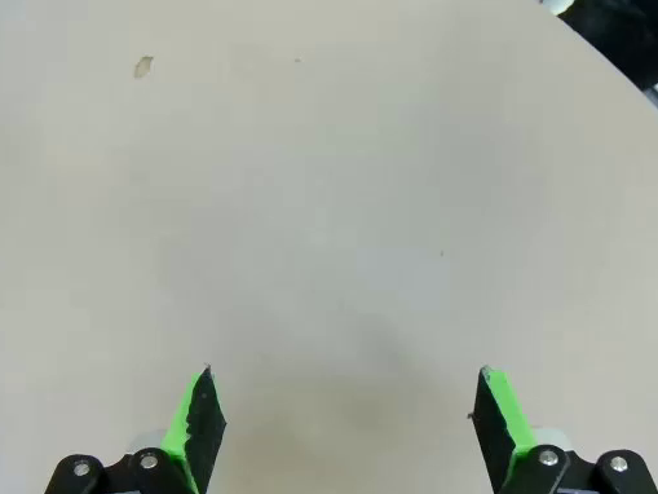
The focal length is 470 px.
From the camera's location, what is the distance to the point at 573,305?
269 millimetres

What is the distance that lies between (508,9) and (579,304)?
0.221m

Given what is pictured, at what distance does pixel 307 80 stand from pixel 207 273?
0.128 metres

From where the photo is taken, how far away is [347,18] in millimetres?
284

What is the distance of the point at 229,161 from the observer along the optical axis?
259mm

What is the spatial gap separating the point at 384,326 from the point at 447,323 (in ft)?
0.122

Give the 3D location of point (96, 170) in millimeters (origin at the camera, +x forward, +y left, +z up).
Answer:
(250, 137, 45)

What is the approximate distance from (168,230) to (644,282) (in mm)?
315

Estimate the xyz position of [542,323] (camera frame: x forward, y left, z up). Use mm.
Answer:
(265, -130, -48)

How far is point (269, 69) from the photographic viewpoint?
0.890ft

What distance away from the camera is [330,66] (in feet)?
0.906

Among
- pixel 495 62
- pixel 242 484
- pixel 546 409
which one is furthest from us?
pixel 495 62

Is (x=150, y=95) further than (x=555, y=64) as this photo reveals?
No

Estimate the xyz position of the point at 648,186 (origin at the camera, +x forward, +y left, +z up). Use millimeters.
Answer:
(293, -239, 46)

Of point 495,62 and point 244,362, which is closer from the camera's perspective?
point 244,362

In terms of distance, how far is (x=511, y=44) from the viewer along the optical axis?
0.973 feet

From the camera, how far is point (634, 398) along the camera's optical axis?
0.264 metres

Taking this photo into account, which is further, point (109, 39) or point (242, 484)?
point (109, 39)

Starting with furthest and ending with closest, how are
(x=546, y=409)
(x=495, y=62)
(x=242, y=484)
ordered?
1. (x=495, y=62)
2. (x=546, y=409)
3. (x=242, y=484)

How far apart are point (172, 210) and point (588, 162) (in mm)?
273

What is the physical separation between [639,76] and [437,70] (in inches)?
20.54

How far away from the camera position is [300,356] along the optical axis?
0.246 metres

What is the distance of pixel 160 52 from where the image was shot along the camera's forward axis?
0.266 metres
